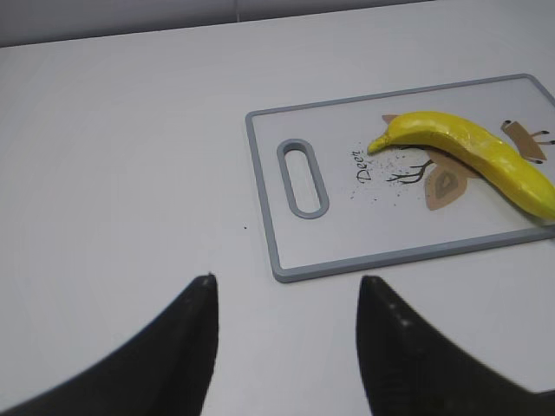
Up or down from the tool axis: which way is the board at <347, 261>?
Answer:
For pointing at the board at <347, 261>, the required vertical shift in the end effector's frame is down.
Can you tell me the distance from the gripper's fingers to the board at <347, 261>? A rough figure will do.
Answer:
Measured at the fingertips, my distance to the board at <347, 261> is 0.27 meters.
